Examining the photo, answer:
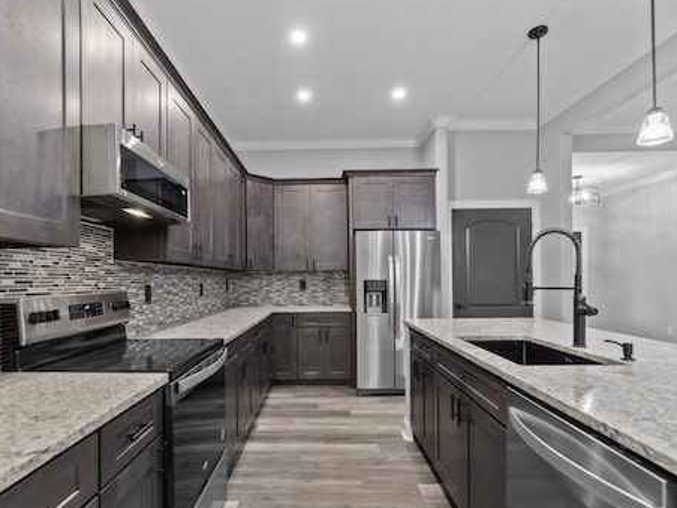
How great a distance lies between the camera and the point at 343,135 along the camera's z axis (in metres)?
4.65

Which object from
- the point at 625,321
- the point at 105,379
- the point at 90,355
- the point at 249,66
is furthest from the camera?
the point at 625,321

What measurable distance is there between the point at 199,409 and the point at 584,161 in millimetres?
5969

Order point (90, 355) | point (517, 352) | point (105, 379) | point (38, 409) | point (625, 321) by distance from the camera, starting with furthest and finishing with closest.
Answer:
point (625, 321), point (517, 352), point (90, 355), point (105, 379), point (38, 409)

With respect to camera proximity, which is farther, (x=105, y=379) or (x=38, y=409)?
(x=105, y=379)

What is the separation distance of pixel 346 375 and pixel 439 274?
1.52 meters

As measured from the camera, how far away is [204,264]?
2859 millimetres

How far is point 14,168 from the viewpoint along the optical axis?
3.56 feet

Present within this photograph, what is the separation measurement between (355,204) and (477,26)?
2.08 metres

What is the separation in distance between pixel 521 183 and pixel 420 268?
5.16 ft

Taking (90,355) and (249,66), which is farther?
(249,66)

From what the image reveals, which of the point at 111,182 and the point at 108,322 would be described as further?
the point at 108,322

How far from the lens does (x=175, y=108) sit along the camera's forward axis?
2.42 metres

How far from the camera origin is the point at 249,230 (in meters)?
4.42

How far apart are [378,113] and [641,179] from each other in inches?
210

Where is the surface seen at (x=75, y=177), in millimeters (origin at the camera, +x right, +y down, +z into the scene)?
(-969, -278, 1370)

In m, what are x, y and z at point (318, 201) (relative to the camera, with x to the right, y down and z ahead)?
(-0.26, -0.62, 4.63)

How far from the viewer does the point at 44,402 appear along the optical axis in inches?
39.1

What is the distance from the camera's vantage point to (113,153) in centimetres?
141

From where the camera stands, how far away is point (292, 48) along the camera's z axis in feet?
9.49

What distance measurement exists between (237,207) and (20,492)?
347 centimetres

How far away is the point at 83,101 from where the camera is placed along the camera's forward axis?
4.73ft

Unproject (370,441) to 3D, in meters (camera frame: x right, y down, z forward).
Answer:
(0.24, 1.41, 2.79)
